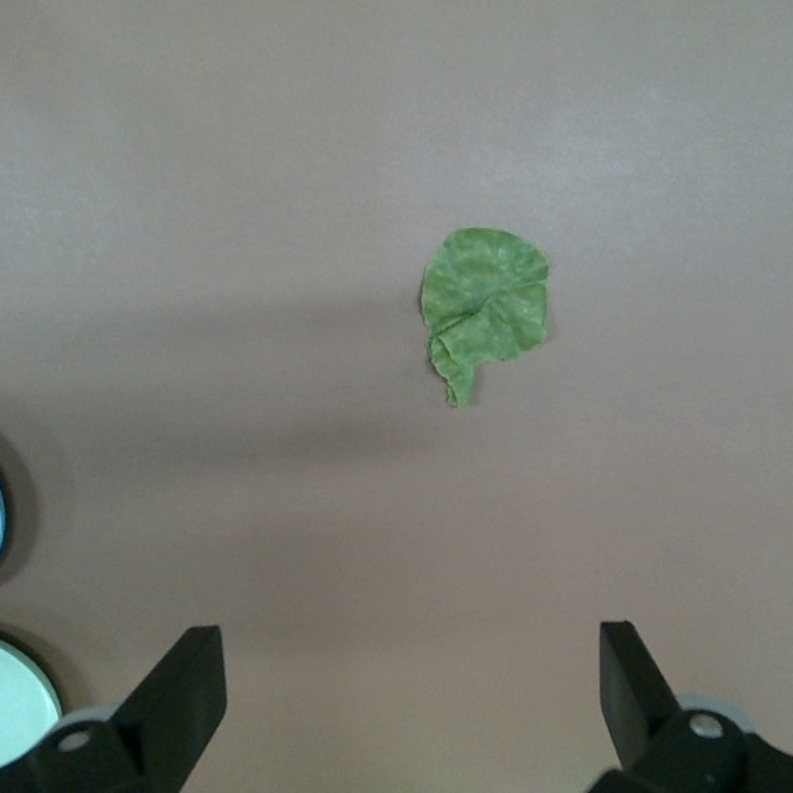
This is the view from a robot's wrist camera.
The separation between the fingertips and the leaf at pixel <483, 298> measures 389 millimeters.
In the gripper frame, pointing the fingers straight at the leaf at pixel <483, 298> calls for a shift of 36 millimeters to the right and 100 millimeters up.
